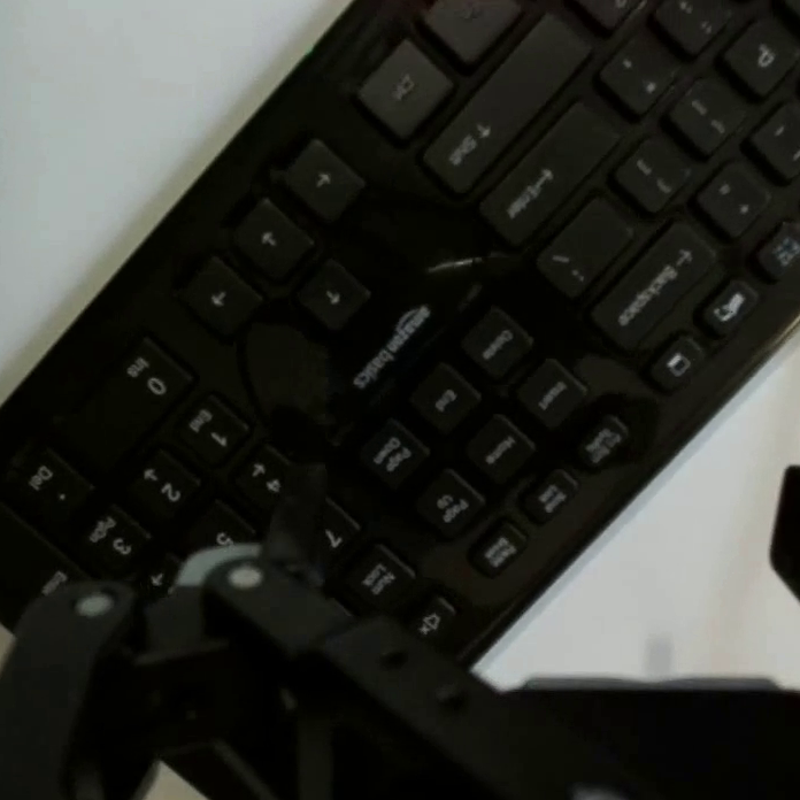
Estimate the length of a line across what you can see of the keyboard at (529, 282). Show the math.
Real size ≈ 13.6 cm
Edge pixels: (301, 64), (691, 437)
Size in the image = √((691 - 301)² + (437 - 64)²) = 540 px
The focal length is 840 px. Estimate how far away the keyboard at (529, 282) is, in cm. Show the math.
Distance = focal length × real size / size in the image = 840 × 13.6 / 540 = 21.2 cm
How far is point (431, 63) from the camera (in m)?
0.203
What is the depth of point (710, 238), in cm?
21.1
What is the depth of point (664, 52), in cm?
20.6
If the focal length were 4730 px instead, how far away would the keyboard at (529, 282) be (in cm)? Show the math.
Distance = focal length × real size / size in the image = 4730 × 13.6 / 540 = 119.1 cm
